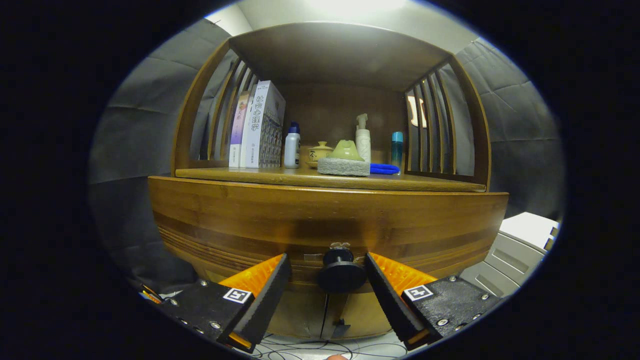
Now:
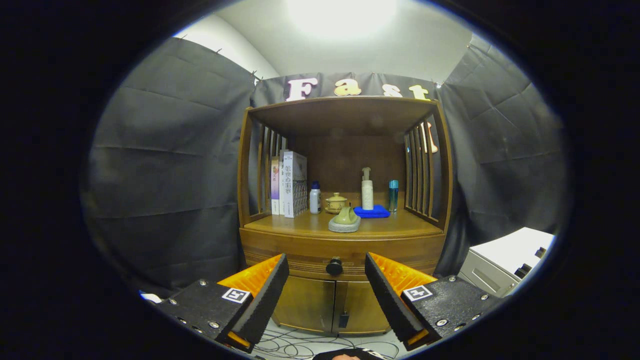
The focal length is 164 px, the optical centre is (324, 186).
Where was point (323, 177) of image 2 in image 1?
[303, 129]
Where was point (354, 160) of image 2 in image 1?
[345, 112]
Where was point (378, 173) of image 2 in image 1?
[374, 128]
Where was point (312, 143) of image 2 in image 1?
[294, 89]
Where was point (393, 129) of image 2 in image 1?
[395, 80]
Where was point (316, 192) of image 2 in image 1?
[294, 136]
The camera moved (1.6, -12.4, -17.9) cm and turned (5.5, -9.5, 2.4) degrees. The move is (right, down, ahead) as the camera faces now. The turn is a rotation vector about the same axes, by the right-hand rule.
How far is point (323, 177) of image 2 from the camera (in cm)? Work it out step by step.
Match in image 1: (303, 129)
Lens distortion: too large to triangulate
Estimated depth ≈ 70.6 cm
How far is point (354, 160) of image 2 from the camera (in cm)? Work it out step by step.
Match in image 1: (345, 112)
Lens distortion: too large to triangulate
Estimated depth ≈ 68.7 cm
